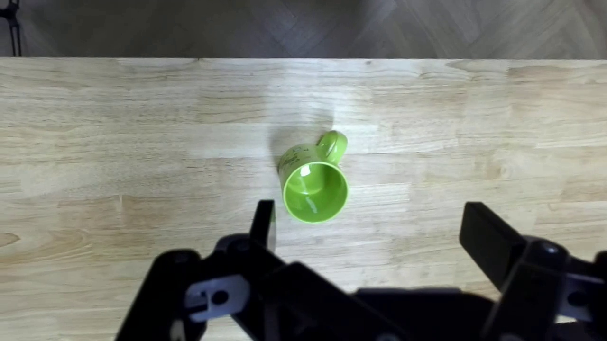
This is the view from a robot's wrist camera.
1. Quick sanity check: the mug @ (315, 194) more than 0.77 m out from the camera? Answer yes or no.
No.
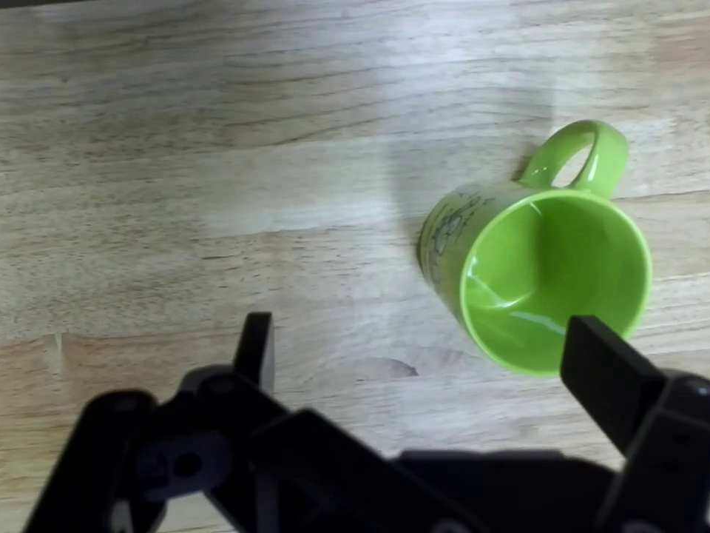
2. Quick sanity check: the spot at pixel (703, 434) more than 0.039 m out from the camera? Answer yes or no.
Yes.
